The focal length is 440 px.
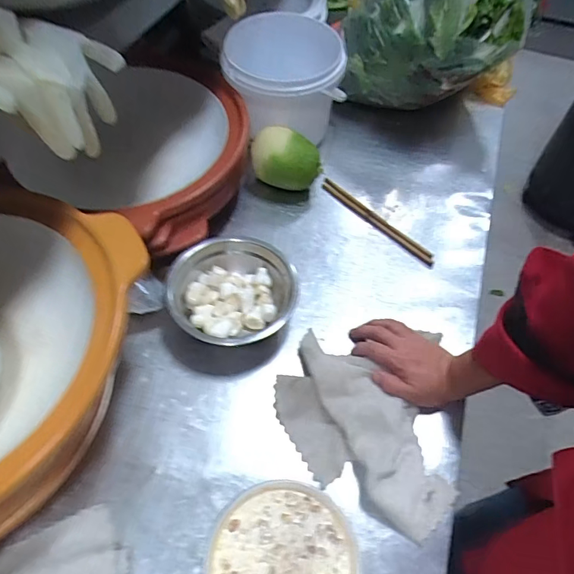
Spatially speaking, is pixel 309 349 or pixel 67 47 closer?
pixel 67 47

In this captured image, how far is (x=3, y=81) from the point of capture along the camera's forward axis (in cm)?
35.2

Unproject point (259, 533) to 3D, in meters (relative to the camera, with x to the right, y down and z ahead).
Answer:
(-0.026, 0.235, 0.416)

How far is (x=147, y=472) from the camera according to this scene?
0.49 metres

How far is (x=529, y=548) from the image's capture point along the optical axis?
371 millimetres

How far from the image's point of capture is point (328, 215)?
73.9cm

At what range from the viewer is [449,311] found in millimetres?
647

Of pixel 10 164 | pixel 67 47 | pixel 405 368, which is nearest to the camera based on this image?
pixel 67 47

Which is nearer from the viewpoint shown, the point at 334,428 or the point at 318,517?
the point at 318,517

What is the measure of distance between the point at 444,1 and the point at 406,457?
720 millimetres

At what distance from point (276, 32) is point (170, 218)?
1.220ft

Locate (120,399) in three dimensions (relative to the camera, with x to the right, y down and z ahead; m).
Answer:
(-0.205, 0.138, 0.538)

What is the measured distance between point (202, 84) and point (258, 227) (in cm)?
26.4

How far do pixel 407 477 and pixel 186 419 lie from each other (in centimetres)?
26.6

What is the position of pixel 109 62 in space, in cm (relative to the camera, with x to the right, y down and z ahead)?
(-17.6, -22.3, 43.3)

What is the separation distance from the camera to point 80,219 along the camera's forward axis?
0.48 meters

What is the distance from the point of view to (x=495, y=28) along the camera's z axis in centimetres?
84.6

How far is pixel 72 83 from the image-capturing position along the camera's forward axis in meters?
0.39

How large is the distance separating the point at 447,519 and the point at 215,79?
72.0cm

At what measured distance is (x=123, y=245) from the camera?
0.46 m

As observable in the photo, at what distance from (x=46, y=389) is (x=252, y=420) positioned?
23.4 cm

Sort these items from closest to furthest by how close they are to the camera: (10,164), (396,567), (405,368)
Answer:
1. (396,567)
2. (405,368)
3. (10,164)

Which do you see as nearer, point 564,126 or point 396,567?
point 396,567
